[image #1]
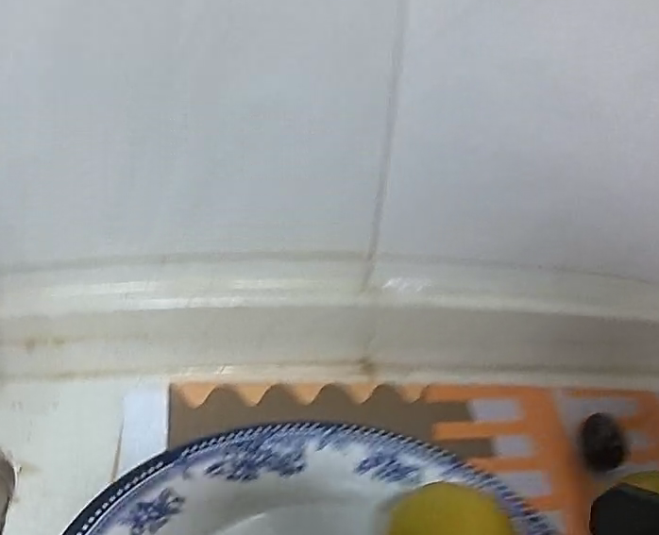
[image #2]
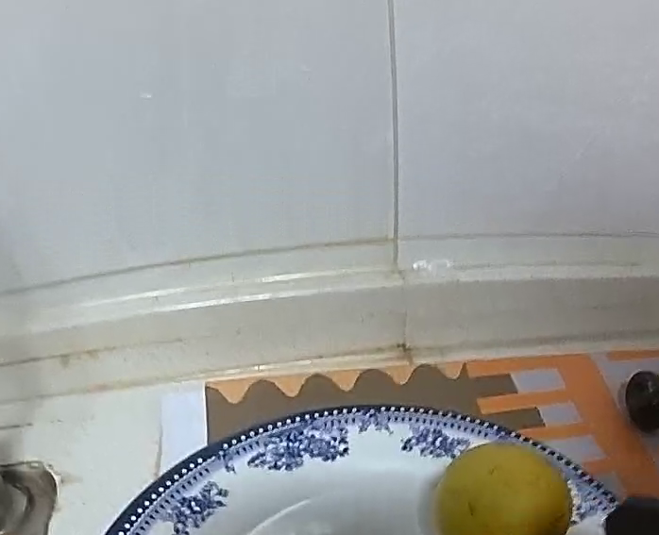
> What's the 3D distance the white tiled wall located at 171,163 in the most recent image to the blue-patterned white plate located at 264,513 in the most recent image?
Approximately 16.6 cm.
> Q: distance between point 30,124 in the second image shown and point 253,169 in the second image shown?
The distance is about 10.9 cm.
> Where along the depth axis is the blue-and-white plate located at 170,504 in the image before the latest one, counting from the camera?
21.1 cm, roughly.
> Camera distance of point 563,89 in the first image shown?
27.4 cm from the camera.
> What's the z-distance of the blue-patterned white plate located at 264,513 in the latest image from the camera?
About 20.8 cm from the camera.
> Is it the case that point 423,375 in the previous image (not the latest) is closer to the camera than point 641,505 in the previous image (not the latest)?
nope
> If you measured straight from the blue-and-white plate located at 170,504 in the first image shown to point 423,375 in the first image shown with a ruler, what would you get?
It's about 16.3 cm.
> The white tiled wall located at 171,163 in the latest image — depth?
26.9 cm or so.
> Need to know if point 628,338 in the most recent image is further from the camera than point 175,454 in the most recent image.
yep
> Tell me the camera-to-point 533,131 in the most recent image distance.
I'd estimate 28.9 cm.
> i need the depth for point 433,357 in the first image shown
32.6 cm.
